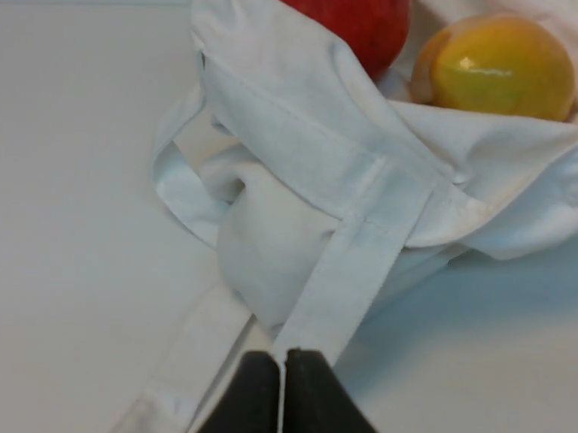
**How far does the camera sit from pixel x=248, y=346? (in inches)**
Somewhere near 12.0 inches.

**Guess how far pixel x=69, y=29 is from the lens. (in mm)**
Looks like 543 millimetres.

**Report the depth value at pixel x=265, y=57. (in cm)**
That's 25.7 centimetres.

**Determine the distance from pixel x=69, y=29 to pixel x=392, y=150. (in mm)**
386 millimetres or so.

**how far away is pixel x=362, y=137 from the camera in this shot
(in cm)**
Estimated at 24.7 centimetres.

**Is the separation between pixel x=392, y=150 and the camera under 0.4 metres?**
Yes.

